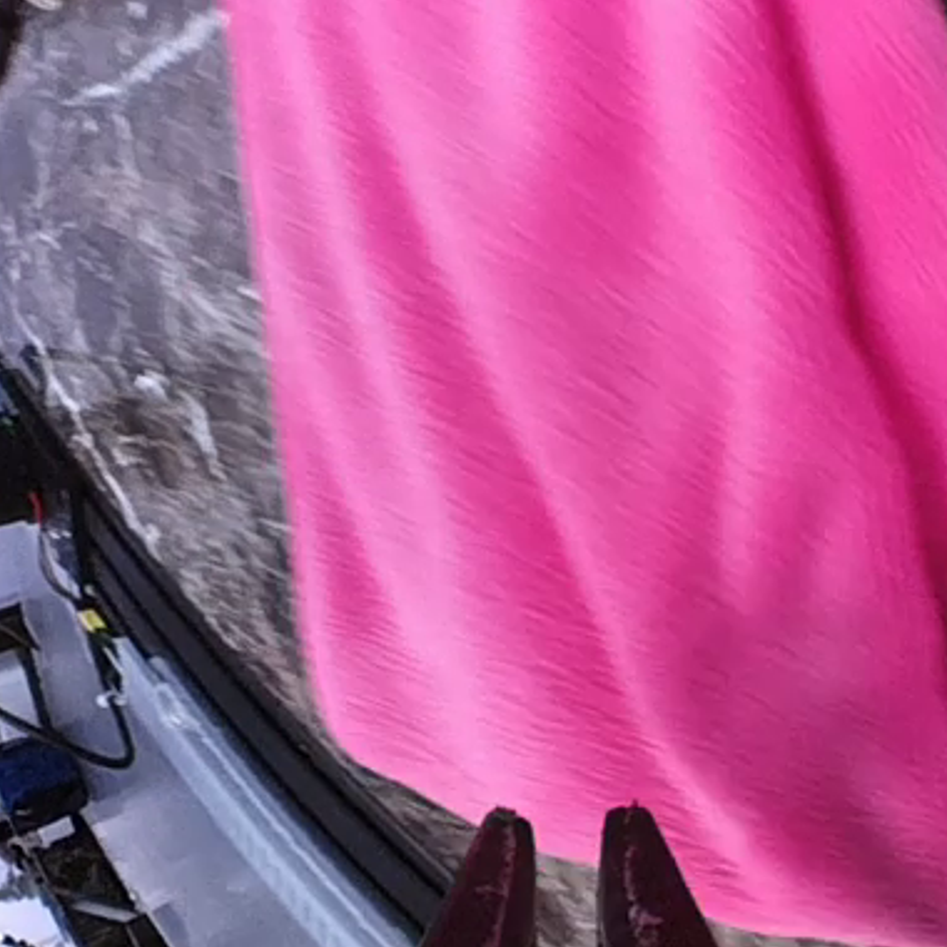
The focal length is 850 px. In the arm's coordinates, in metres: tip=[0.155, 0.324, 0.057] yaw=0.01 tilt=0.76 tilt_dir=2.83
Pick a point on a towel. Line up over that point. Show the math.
Towel: pixel (611, 307)
Going straight down, the gripper lands at: (685, 755)
Gap right in the picture ≈ -0.020 m
Gap up in the picture ≈ 0.059 m
Picture right, in the arm's axes = (cos(yaw), sin(yaw)) = (cos(0.01), sin(0.01)) = (1.000, 0.010)
Picture up, in the arm's axes = (-sin(yaw), cos(yaw)) = (-0.010, 1.000)
Move = gap right × picture right + gap up × picture up = -0.020 × (1.000, 0.010) + 0.059 × (-0.010, 1.000) = (-0.021, 0.059) m
Goal = tip + move = (0.155, 0.324) + (-0.021, 0.059) = (0.134, 0.383) m
Length of the move = √((-0.021)² + 0.059²) = 0.063 m
Already lined up (within 0.02 m)? 0.063 ≥ 0.02, so no
